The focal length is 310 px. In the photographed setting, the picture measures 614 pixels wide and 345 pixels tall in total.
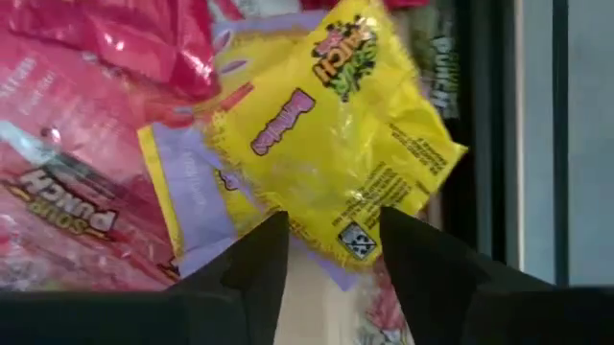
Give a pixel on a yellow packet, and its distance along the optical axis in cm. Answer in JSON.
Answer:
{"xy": [335, 144], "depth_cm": 9.8}

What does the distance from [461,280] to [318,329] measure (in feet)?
0.26

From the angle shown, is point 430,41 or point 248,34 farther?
point 430,41

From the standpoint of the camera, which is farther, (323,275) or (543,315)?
(323,275)

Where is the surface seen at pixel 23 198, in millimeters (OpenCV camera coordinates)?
(-89, 8, 97)

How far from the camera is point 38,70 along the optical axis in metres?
0.09

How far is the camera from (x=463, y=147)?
0.12 meters

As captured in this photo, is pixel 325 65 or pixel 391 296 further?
pixel 391 296

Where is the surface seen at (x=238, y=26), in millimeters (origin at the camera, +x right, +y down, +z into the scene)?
(-23, -49, 104)

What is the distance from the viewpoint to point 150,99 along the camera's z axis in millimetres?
98

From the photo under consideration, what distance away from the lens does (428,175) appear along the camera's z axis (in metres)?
0.11

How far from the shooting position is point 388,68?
96 mm

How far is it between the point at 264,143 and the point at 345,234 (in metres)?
0.04

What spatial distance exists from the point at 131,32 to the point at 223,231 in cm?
6.4

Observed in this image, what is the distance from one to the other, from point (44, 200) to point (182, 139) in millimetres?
50

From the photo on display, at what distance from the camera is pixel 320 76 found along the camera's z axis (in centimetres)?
9.5

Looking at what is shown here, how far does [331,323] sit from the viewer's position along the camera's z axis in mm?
126

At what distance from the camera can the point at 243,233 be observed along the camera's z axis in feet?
0.33
